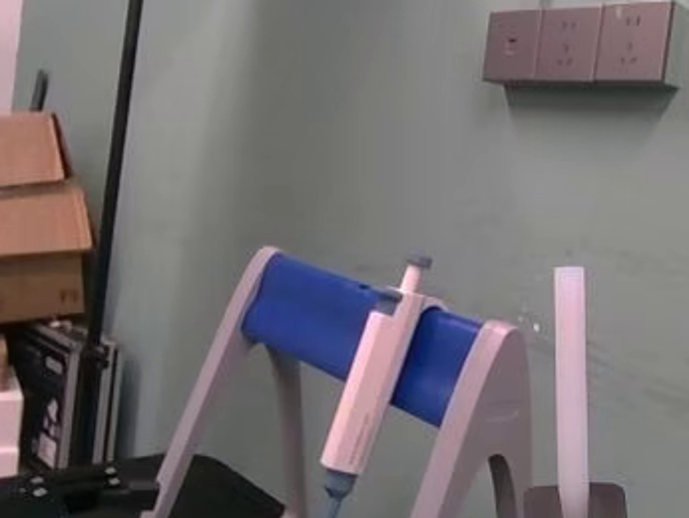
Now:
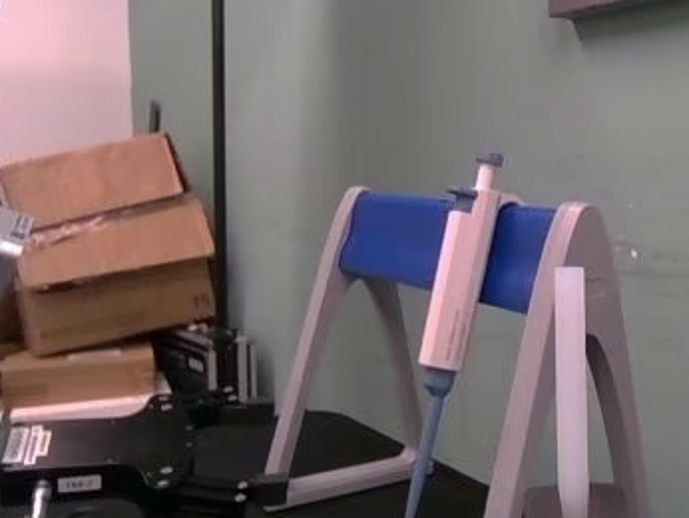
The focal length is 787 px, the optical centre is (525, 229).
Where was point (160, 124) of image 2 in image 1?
[46, 96]
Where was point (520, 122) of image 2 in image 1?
[439, 176]
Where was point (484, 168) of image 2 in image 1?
[412, 269]
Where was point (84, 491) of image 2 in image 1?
out of view
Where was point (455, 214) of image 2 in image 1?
[376, 315]
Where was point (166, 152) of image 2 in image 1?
[50, 134]
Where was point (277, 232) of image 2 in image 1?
[164, 236]
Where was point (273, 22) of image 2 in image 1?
[189, 19]
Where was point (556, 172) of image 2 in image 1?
[469, 232]
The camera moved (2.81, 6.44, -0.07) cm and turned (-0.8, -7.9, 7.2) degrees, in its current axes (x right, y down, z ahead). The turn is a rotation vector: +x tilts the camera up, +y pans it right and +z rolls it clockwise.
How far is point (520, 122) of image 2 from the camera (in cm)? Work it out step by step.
Same point in image 1: (439, 176)
Lens distortion: small
Without the rotation = (439, 176) rotated by (0.8, 7.9, -7.2) degrees = (541, 170)
Parallax in y = 170 - 122 = 48 px
Pixels from centre = 170 - 229 = -59 px
Depth = (focal length · move down - pixels from centre · move ahead) / parallax = (787 · 6.44 - (-59) · (-0.07)) / 48 = (5068.28 - 4.13) / 48 = 5064.15 / 48 = 105.5 cm
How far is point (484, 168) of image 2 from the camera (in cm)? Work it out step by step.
Same point in image 1: (412, 269)
Lens distortion: small
Without the rotation = (412, 269) rotated by (0.8, 7.9, -7.2) degrees = (526, 265)
Parallax in y = 265 - 168 = 97 px
Pixels from centre = 265 - 229 = 36 px
Depth = (focal length · move down - pixels from centre · move ahead) / parallax = (787 · 6.44 - 36 · (-0.07)) / 97 = (5068.28 - (-2.52)) / 97 = 5070.8 / 97 = 52.3 cm
